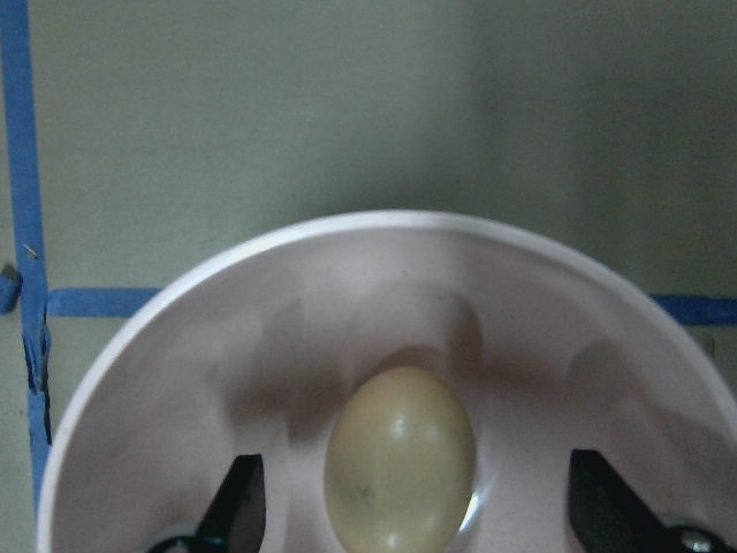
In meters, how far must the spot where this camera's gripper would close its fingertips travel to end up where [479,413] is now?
0.03

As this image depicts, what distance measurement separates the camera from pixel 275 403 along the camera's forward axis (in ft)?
0.55

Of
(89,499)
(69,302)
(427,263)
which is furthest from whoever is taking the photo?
(69,302)

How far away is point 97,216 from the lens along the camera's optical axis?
17.2cm

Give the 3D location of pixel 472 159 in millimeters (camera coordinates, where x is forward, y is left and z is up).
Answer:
(166, -31, 36)

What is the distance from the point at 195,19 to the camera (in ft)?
0.54

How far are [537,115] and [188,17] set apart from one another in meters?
0.11

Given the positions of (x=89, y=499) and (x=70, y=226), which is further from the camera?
(x=70, y=226)

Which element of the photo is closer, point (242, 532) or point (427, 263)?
point (242, 532)

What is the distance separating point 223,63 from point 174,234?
5.6cm

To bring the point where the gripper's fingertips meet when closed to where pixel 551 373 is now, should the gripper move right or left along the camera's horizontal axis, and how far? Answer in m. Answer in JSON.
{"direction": "right", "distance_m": 0.041}

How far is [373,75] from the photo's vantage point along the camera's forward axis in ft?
0.54

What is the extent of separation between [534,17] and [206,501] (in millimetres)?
174

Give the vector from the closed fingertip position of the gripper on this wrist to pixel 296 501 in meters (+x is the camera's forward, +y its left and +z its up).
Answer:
(0.012, 0.037, -0.015)

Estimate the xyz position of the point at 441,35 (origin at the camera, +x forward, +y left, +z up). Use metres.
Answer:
(0.161, -0.021, 0.073)

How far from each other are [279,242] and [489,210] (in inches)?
2.66

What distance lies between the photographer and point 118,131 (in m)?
0.17

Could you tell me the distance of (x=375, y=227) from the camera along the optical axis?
13.5 centimetres

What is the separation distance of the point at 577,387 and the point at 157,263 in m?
0.14

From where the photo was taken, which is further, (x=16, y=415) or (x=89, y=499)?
(x=16, y=415)

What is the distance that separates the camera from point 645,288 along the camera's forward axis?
0.553 feet

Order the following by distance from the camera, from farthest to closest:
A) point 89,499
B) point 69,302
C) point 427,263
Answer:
point 69,302, point 427,263, point 89,499

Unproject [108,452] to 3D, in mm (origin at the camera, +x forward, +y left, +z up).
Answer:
(125, 62, -42)

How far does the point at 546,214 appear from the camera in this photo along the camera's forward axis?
0.17 meters

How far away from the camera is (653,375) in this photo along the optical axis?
144mm

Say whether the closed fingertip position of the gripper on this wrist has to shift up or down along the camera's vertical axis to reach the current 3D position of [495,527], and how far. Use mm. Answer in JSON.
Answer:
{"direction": "down", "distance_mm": 22}

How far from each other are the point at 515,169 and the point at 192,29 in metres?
0.11
